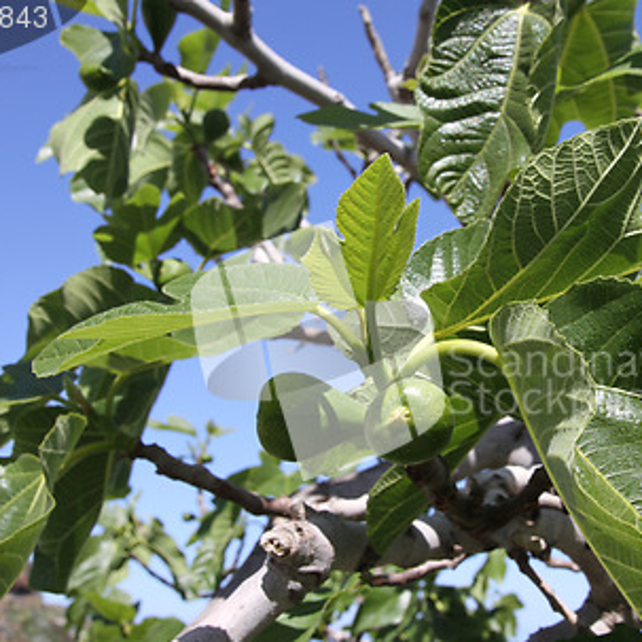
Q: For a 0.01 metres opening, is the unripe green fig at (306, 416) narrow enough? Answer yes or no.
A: No.
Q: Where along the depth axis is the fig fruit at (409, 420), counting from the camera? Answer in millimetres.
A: 365 millimetres from the camera.
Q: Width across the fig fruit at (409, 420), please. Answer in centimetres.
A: It's about 2.9 centimetres across.
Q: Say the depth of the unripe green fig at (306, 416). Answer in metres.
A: The depth is 0.391 metres.
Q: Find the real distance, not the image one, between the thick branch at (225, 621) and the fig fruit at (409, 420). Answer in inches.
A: My estimate is 7.4 inches.
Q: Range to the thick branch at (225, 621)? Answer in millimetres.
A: Looks like 502 millimetres.
